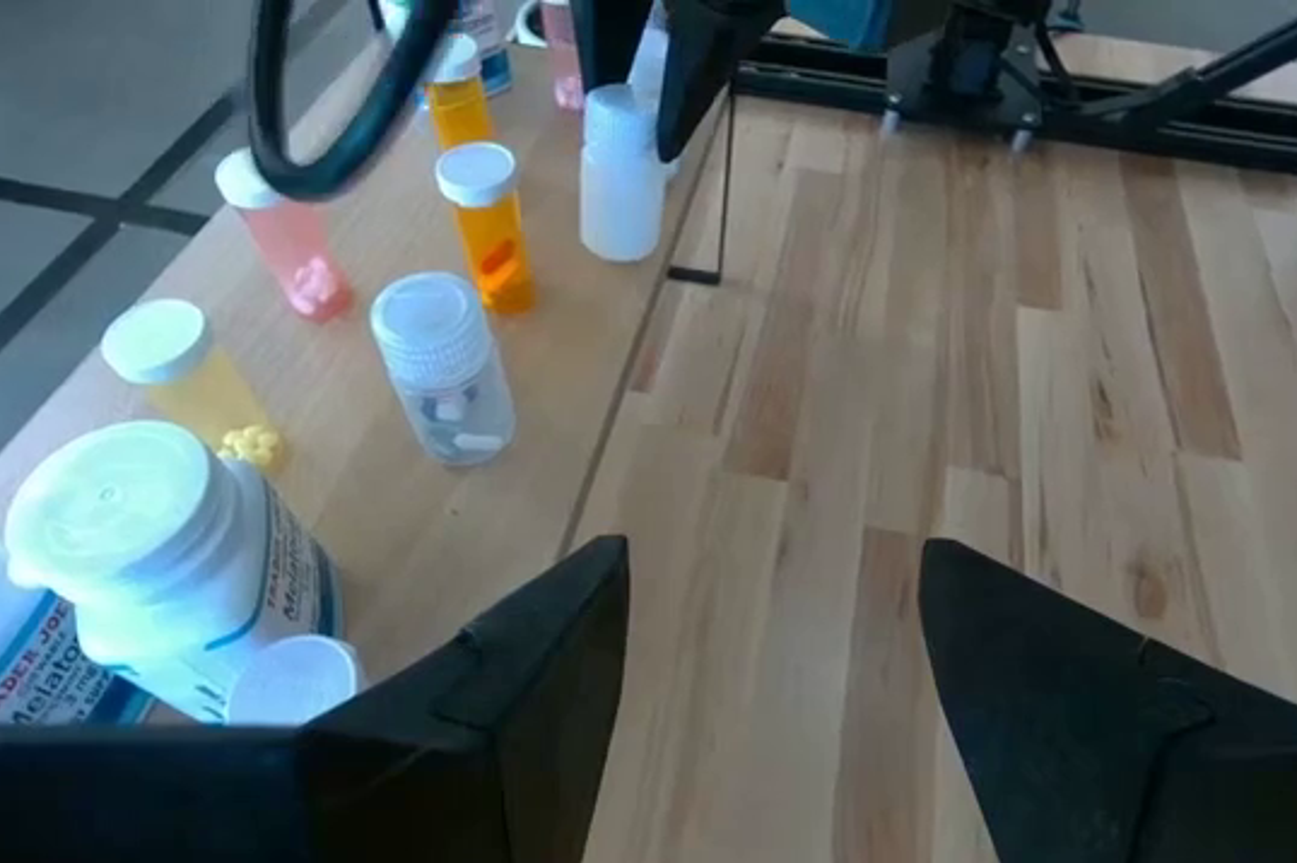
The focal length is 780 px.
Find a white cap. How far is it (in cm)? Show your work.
Pixel: (304, 676)
Edges: (237, 679), (362, 679)
Apparent size = 362 - 237 = 125 px
Actual size: about 2.7 cm
Depth = focal length * actual size / apparent size = 780 * 2.7 / 125 = 16.8 cm
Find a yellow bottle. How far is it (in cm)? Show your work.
Pixel: (476, 167)
Edges: (472, 143), (497, 312)
Apparent size = sqrt((497 - 472)^2 + (312 - 143)^2) = 171 px
Actual size: about 6.4 cm
Depth = focal length * actual size / apparent size = 780 * 6.4 / 171 = 29.2 cm
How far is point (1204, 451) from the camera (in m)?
0.466
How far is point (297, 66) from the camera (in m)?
2.215
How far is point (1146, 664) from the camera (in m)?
0.070
